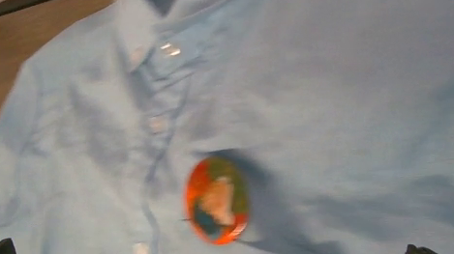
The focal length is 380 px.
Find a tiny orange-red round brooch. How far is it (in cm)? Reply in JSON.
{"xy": [216, 194], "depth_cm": 19.3}
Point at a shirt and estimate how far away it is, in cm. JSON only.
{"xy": [344, 59], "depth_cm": 20.8}
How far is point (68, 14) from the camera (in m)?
0.421
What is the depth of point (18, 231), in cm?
37.2
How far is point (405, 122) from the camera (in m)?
0.181
